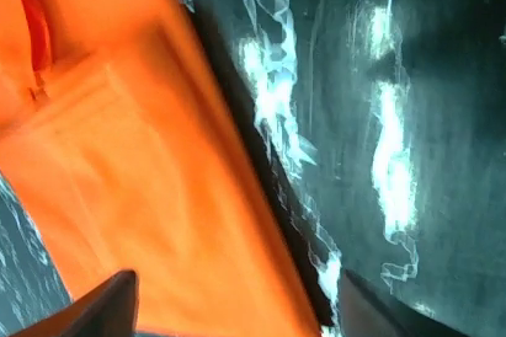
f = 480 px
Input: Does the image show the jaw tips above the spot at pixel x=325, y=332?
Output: Yes.
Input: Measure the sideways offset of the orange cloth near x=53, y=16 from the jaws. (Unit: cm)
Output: 8.8cm left.
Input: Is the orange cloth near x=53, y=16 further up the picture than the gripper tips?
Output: Yes.
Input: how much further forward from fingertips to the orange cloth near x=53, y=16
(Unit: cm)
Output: 13.9cm.
